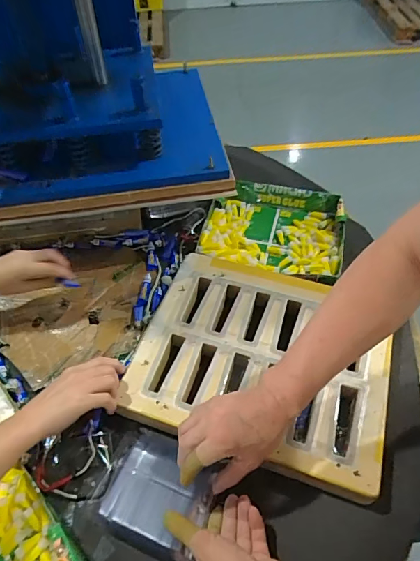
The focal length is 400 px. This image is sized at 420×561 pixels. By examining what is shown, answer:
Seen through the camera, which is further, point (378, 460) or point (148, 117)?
point (148, 117)

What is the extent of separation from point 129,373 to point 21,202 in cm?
32.6

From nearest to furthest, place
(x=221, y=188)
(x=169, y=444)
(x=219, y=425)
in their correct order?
(x=219, y=425), (x=169, y=444), (x=221, y=188)

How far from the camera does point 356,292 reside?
40.9cm

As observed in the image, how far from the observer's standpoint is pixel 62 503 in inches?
18.78

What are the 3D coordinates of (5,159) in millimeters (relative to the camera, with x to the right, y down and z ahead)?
(-333, -197, 643)

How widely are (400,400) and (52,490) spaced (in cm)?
47.1

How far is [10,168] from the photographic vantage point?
0.656 meters

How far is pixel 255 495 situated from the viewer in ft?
1.593

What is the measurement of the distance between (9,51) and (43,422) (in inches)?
29.49

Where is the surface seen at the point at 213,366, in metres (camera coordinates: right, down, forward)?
(0.005, 0.121, 0.558)

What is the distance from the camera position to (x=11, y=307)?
662 millimetres

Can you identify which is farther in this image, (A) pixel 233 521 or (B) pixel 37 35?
(B) pixel 37 35

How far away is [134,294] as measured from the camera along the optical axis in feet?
2.273

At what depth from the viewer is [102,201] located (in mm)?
644

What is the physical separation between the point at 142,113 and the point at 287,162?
1684 millimetres

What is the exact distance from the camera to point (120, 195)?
0.643 m

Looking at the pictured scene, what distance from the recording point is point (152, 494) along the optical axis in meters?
0.463

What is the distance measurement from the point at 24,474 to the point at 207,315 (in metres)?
0.313

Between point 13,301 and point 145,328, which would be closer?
point 145,328

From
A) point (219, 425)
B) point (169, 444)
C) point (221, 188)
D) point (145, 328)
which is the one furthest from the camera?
point (221, 188)

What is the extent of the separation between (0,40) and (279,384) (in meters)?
0.836

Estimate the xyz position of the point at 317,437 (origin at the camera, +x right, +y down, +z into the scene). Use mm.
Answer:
(133, 193, 492)
